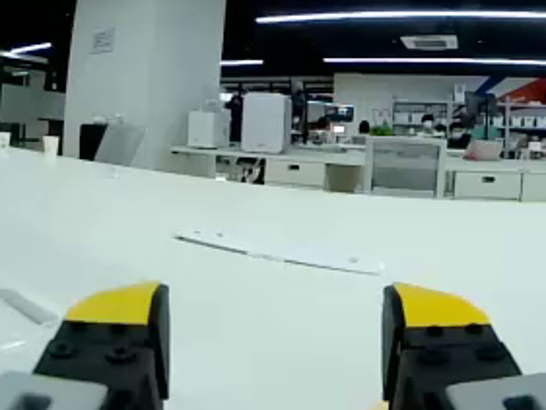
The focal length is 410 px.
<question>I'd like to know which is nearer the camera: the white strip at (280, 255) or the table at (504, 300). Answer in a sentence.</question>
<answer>The table is closer to the camera.</answer>
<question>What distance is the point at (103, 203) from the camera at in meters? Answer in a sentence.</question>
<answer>That's 0.77m.</answer>
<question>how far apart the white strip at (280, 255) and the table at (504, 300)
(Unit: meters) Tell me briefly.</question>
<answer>Roughly 0.28m.</answer>
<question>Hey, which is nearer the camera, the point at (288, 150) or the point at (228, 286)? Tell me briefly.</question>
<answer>The point at (228, 286), it seems.</answer>
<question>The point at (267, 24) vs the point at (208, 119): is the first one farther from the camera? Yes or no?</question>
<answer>Yes</answer>
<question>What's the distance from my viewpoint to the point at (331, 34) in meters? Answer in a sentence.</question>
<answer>I'd say 4.54m.</answer>
